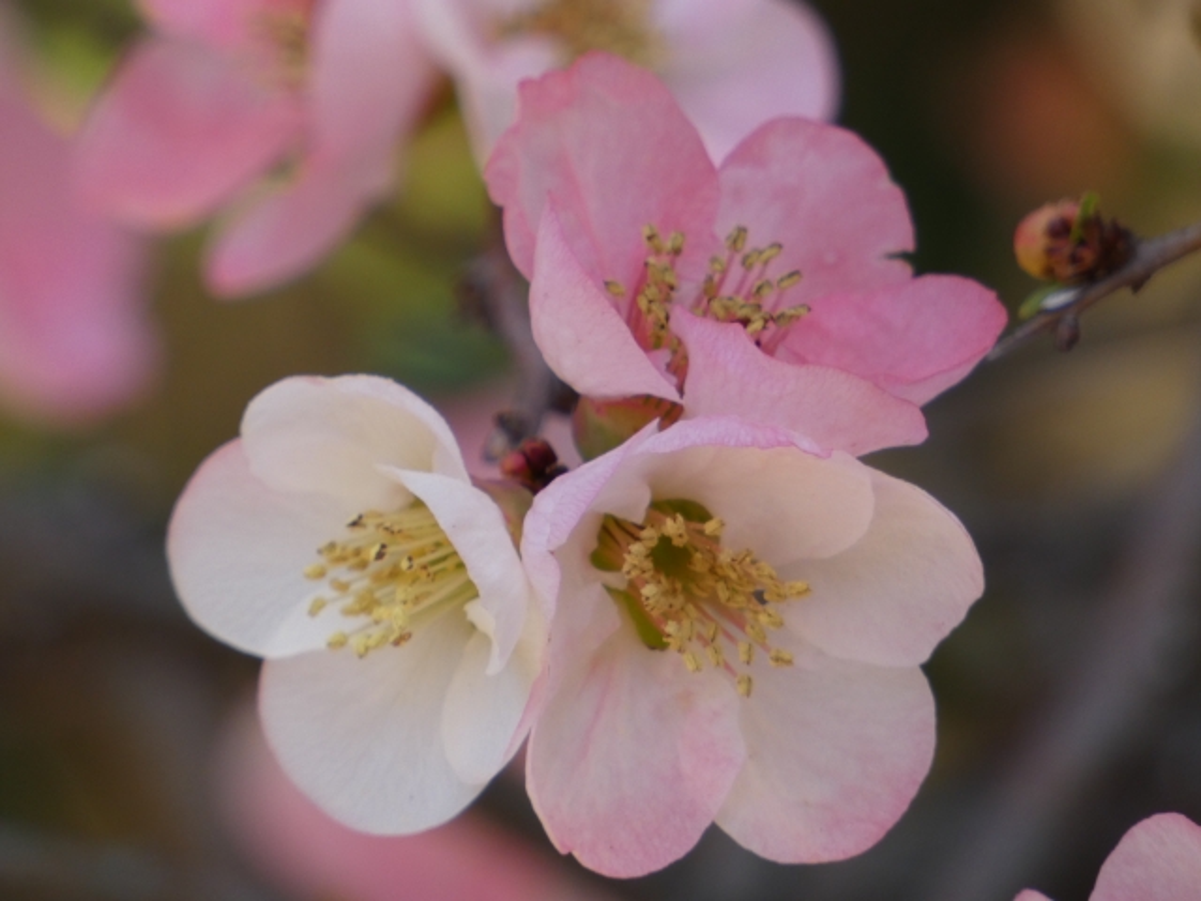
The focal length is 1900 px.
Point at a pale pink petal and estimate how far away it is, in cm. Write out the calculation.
Position in the image: (633, 757)
Endpoints: (590, 868), (672, 656)
Apparent size = √((672 − 590)² + (868 − 656)²) = 227 px
True size ≈ 1.7 cm
Depth = focal length × true size ÷ apparent size = 1900 × 1.7 ÷ 227 = 14.2 cm
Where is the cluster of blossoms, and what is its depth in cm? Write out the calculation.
Position in the image: (642, 545)
Endpoints: (338, 815), (907, 213)
Apparent size = √((907 − 338)² + (815 − 213)²) = 828 px
True size ≈ 6.2 cm
Depth = focal length × true size ÷ apparent size = 1900 × 6.2 ÷ 828 = 14.2 cm
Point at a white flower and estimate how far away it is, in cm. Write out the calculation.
Position in the image: (363, 597)
Endpoints: (276, 383), (453, 815)
Apparent size = √((453 − 276)² + (815 − 383)²) = 467 px
True size ≈ 3.6 cm
Depth = focal length × true size ÷ apparent size = 1900 × 3.6 ÷ 467 = 14.6 cm
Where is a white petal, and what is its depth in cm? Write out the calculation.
Position in the image: (346, 438)
Endpoints: (243, 430), (456, 447)
Apparent size = √((456 − 243)² + (447 − 430)²) = 214 px
True size ≈ 1.6 cm
Depth = focal length × true size ÷ apparent size = 1900 × 1.6 ÷ 214 = 14.2 cm
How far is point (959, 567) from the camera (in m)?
0.14
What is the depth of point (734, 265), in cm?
15.0
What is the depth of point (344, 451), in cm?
14.5
